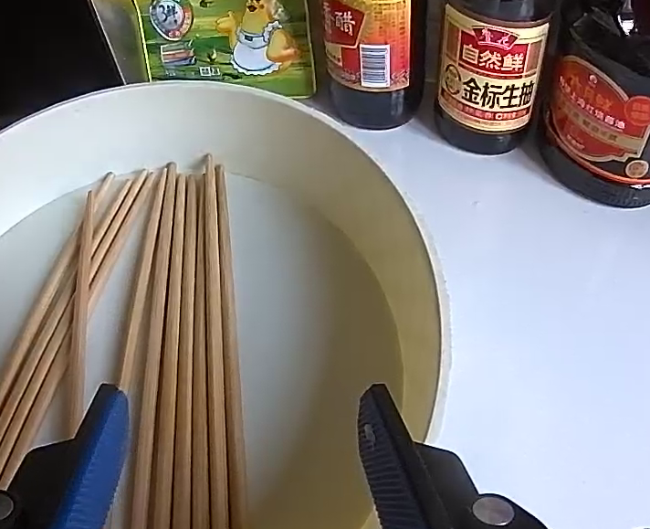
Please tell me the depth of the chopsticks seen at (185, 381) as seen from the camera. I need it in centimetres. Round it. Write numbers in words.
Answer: Twenty-four centimetres
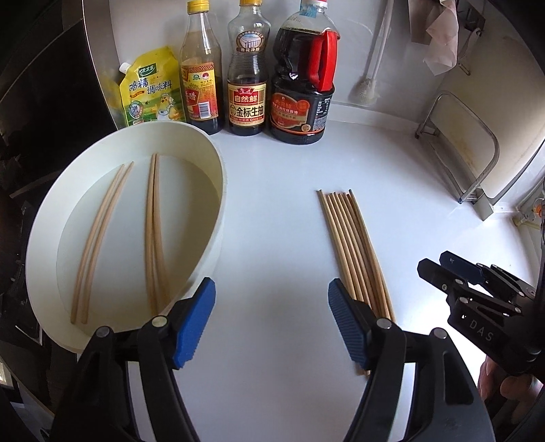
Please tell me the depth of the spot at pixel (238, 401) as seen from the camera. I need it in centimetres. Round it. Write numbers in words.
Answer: Fourteen centimetres
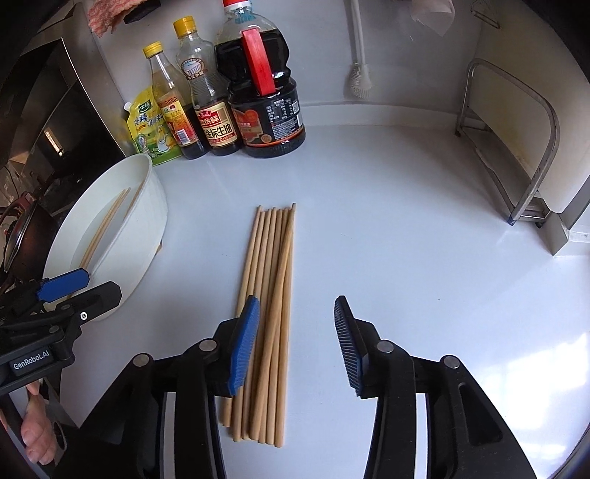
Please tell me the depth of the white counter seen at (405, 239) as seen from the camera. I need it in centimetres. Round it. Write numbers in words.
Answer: Twenty-one centimetres
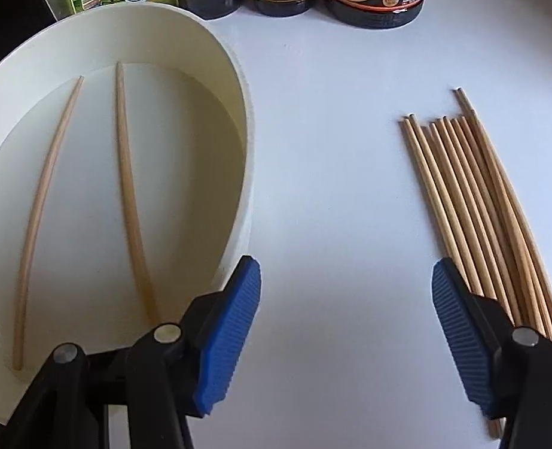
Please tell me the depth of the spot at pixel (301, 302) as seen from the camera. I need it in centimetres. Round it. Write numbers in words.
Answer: Twenty-two centimetres
